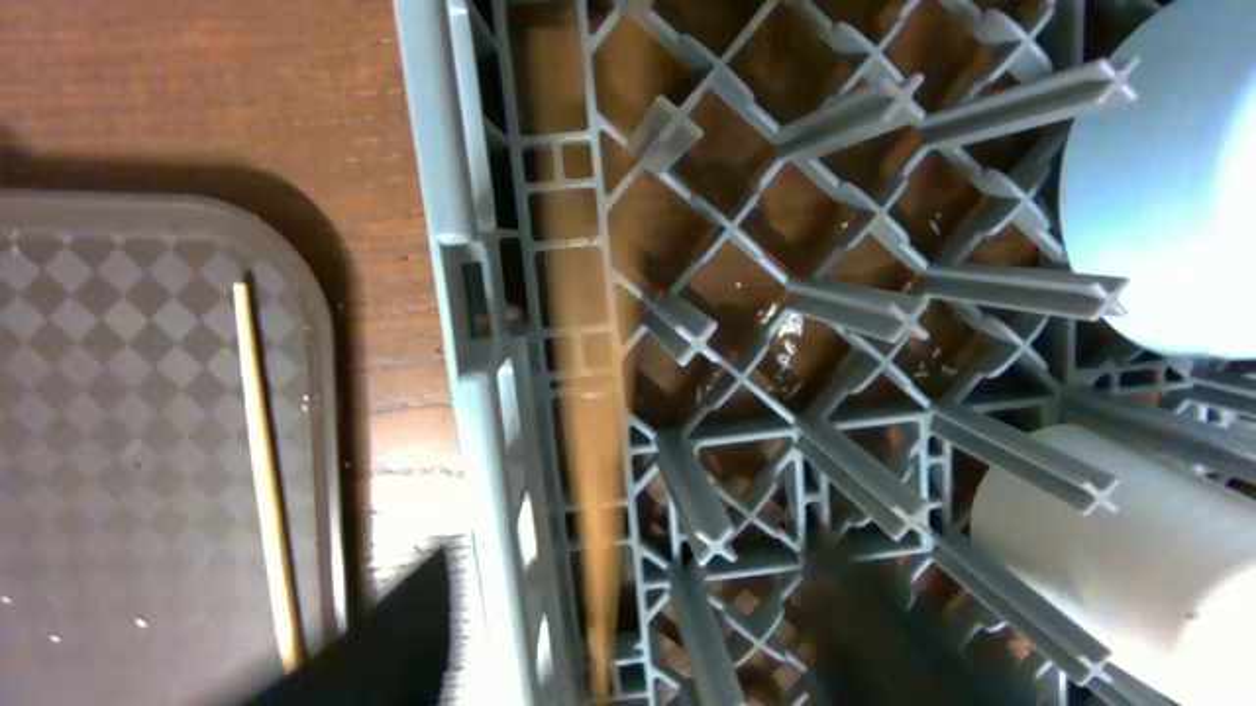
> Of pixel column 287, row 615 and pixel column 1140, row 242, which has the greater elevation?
pixel column 1140, row 242
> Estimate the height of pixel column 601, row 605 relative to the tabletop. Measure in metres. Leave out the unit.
0.017
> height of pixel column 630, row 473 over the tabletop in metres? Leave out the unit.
0.020
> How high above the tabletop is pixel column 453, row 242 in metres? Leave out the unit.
0.098
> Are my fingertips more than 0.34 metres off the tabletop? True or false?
false
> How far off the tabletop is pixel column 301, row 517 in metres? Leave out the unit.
0.000
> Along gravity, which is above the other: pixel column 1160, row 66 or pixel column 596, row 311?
pixel column 1160, row 66
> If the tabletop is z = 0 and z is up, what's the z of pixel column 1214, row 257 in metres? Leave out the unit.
0.083
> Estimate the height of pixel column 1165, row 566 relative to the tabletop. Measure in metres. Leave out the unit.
0.090
